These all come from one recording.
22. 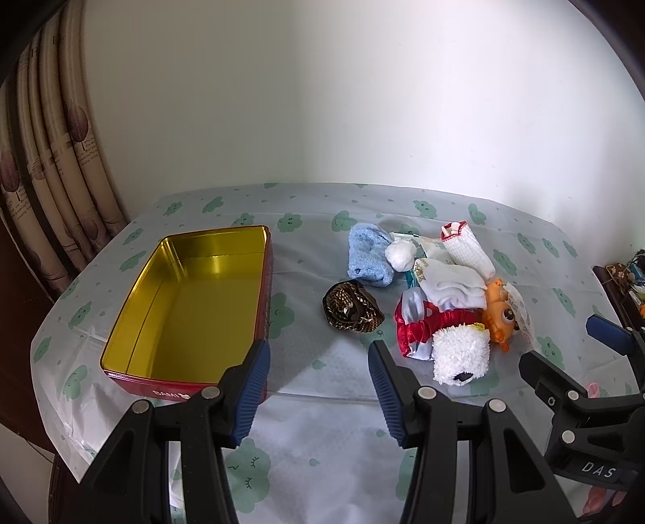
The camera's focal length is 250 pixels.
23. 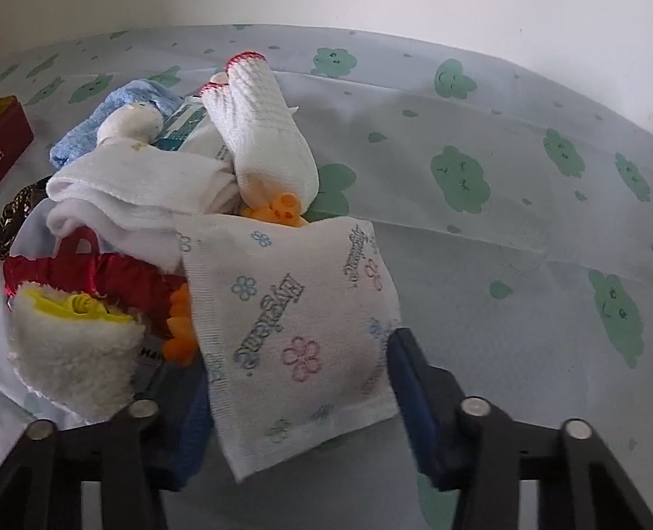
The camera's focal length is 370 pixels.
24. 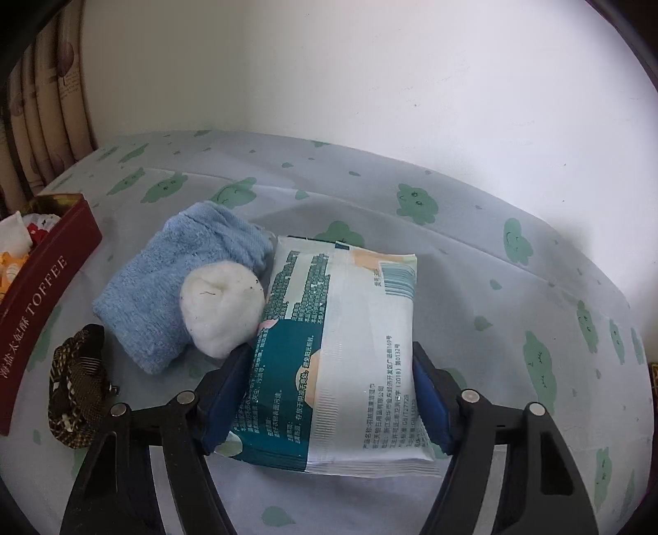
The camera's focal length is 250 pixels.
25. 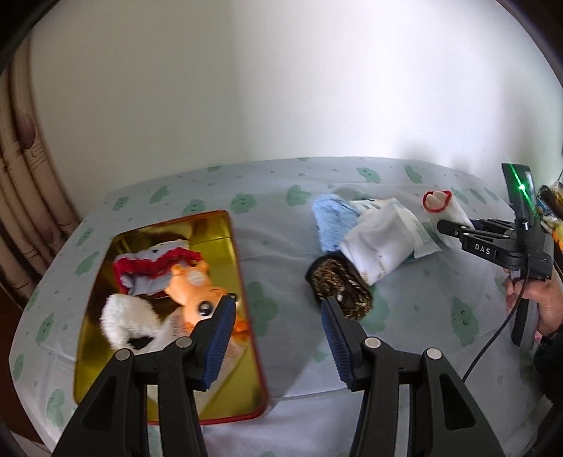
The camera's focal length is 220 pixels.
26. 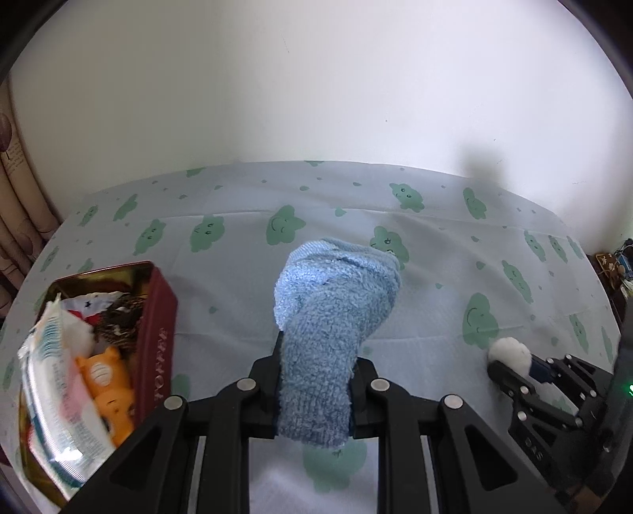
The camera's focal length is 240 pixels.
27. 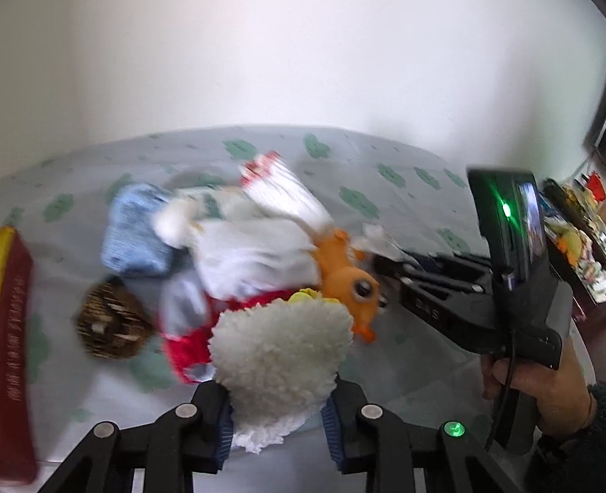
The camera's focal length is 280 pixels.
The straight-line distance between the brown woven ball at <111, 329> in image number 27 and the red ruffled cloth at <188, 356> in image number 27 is 7 centimetres.
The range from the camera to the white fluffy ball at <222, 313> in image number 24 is 10 centimetres.
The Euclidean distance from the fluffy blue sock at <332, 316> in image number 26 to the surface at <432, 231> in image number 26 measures 23 centimetres.
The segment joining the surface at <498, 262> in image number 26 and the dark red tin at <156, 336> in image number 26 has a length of 38 centimetres.
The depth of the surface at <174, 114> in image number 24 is 34 centimetres.
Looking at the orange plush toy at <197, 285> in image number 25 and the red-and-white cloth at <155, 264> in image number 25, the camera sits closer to the orange plush toy.
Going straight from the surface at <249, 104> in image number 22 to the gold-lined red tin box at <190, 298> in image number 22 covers 43 centimetres.
